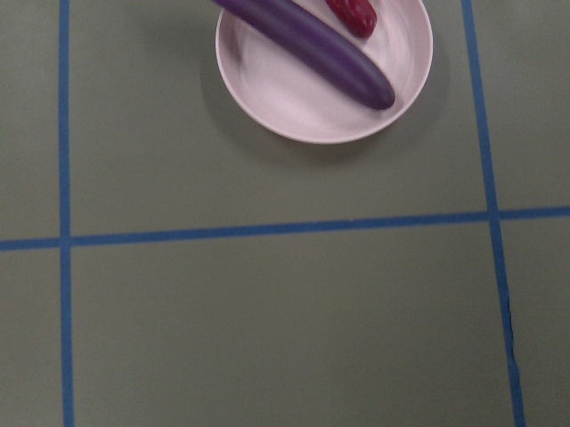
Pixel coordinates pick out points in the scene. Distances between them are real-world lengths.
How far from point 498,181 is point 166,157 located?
312 mm

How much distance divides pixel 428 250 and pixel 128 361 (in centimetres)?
28.8

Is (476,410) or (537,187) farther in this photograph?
(537,187)

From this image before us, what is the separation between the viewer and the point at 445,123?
1.294 ft

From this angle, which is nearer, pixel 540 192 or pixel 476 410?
pixel 476 410

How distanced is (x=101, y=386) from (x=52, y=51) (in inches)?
12.62

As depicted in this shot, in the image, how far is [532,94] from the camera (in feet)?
1.308

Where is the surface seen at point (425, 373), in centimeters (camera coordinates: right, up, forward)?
(12.4, -14.0, 36.6)

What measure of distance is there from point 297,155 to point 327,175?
1.32 inches

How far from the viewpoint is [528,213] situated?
15.11 inches

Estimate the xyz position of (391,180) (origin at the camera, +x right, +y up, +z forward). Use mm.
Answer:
(99, 33, 386)

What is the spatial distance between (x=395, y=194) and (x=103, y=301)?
284 millimetres

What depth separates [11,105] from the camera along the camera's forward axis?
0.395 m

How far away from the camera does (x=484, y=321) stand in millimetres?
372

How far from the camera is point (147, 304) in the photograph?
37.2cm

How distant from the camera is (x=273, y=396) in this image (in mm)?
363

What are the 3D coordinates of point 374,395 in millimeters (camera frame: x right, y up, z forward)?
(79, -159, 363)

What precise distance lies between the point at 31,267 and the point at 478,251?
1.341 ft

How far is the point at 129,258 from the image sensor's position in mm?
377

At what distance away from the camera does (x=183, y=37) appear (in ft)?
1.325
